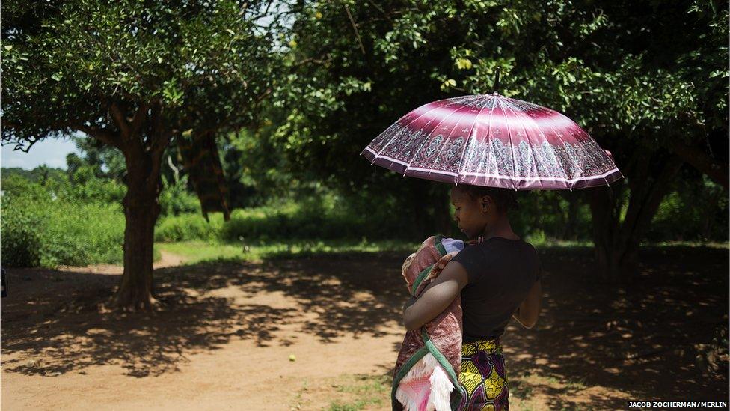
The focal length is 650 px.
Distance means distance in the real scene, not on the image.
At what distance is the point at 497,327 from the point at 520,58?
18.3 ft

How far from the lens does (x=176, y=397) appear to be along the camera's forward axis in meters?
6.26

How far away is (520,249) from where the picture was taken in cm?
269

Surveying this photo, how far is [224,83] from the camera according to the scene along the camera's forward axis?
7602 millimetres

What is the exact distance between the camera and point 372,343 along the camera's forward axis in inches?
342

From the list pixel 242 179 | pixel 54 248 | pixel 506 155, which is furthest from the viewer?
pixel 242 179

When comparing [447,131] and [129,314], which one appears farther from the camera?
[129,314]

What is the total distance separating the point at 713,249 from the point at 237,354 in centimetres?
1213

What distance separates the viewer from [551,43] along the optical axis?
7.72m

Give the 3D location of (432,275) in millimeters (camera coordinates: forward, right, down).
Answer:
(2553, 264, 274)

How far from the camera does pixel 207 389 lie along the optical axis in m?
6.56

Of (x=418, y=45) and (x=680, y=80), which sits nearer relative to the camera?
(x=680, y=80)

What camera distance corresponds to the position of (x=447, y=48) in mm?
8578

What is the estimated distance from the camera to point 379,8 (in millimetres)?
8312

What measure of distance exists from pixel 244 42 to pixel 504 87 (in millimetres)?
3106

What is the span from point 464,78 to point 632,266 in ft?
17.9

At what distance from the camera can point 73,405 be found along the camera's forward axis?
5.82 m

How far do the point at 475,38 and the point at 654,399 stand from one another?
4.50m

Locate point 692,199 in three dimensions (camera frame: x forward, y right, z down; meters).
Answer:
(17.78, 8.88, -0.16)

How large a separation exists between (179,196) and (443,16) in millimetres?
18508

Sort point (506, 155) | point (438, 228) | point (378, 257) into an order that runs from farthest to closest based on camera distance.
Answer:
point (438, 228)
point (378, 257)
point (506, 155)

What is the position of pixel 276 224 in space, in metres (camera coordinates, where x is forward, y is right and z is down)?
(22.30, -3.02, 0.64)

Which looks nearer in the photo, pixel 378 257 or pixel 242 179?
pixel 378 257
